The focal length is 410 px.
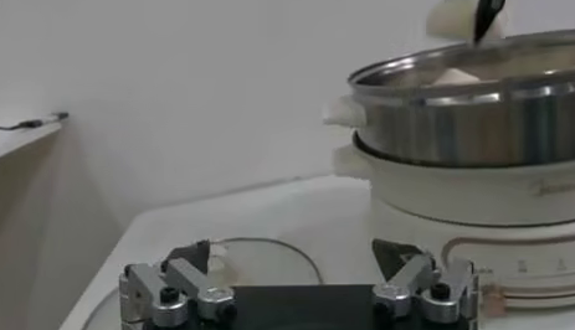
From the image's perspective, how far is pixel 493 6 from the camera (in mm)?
408

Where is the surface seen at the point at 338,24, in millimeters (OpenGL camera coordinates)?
(91, 254, -736)

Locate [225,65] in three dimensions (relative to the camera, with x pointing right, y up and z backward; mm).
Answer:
(-116, 184, -748)

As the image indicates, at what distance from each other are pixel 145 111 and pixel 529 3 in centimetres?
72.7

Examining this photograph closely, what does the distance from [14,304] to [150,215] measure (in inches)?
16.28

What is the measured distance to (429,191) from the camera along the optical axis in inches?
14.90

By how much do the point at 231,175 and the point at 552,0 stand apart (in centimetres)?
66.5

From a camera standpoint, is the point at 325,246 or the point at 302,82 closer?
the point at 325,246

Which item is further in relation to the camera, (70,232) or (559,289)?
(70,232)

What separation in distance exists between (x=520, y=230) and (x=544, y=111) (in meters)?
0.100

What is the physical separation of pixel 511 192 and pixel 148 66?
0.629 m

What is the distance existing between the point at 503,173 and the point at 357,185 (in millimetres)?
413

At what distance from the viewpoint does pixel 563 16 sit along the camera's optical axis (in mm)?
748

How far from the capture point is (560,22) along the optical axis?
2.467ft

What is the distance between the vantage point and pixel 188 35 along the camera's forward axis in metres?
0.728

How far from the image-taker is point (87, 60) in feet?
2.401

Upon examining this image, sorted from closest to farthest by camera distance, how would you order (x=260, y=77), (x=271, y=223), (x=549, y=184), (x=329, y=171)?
1. (x=549, y=184)
2. (x=271, y=223)
3. (x=260, y=77)
4. (x=329, y=171)

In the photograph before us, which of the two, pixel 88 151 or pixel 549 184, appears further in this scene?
pixel 88 151

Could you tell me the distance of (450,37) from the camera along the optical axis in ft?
1.467

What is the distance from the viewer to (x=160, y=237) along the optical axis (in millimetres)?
682

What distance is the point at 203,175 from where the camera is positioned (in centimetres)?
81.0

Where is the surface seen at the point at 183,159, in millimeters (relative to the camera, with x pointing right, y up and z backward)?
(-207, 11, -799)

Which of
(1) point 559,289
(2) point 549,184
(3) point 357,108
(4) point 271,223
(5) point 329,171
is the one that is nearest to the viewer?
(2) point 549,184
